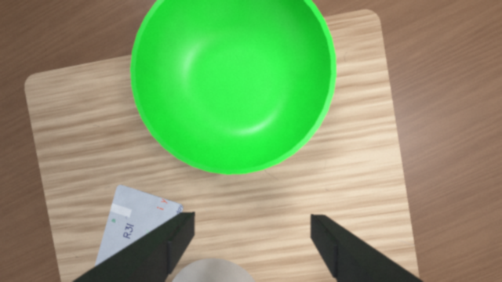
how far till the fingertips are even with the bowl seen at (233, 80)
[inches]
1.2
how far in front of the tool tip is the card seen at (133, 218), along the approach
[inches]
1.5
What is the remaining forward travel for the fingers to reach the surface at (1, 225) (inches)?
1.8
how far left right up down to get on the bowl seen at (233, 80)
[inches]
0.5 left, 3.6 up
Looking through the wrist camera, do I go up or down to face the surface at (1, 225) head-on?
down
